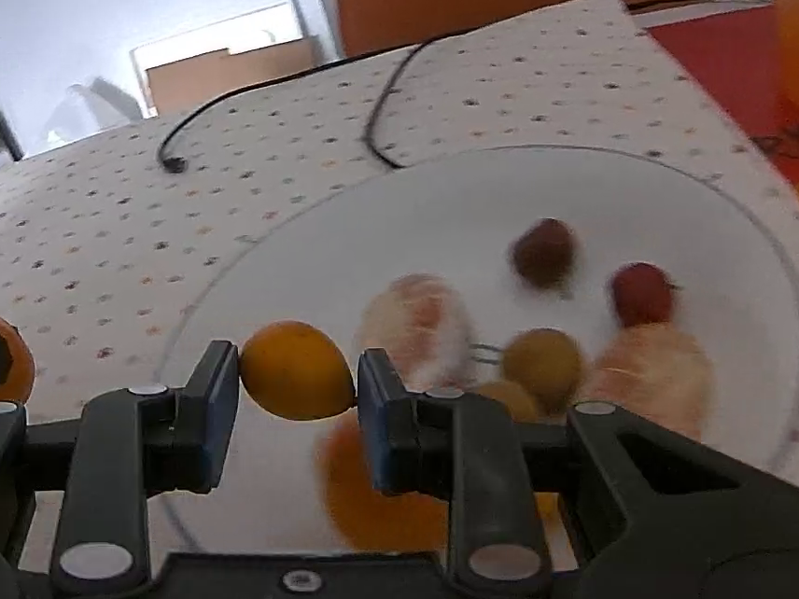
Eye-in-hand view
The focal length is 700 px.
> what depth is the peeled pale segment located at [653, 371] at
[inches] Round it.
7
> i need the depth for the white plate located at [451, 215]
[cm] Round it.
28
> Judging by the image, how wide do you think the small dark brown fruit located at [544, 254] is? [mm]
25
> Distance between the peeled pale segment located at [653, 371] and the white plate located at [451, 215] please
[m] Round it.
0.12
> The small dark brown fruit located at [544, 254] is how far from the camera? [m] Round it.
0.24
